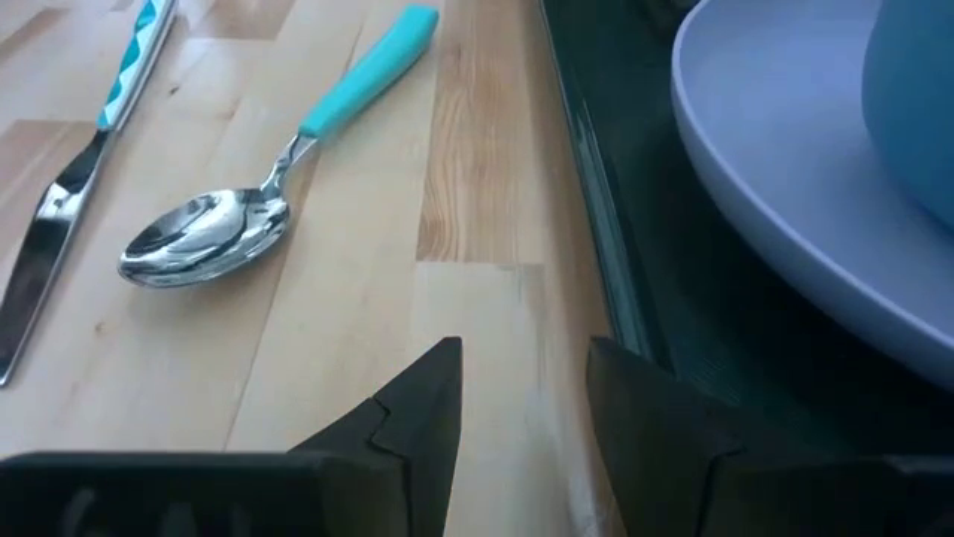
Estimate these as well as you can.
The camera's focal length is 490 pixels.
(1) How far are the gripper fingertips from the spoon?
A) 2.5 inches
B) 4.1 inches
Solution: B
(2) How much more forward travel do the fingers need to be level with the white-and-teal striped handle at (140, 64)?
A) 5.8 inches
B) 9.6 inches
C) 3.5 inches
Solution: A
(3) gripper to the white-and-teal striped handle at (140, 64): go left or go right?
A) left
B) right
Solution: A
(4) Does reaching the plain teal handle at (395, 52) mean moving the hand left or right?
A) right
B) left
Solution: B
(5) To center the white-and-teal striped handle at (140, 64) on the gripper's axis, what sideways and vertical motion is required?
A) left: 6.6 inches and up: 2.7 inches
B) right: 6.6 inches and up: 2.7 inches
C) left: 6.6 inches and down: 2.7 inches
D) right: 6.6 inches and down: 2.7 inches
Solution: A
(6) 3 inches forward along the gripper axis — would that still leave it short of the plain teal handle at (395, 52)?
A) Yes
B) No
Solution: A
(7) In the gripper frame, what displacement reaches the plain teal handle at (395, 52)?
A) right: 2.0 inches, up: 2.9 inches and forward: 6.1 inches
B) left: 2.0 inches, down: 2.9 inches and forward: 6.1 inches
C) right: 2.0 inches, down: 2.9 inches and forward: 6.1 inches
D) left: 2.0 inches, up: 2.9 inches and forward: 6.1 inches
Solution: D
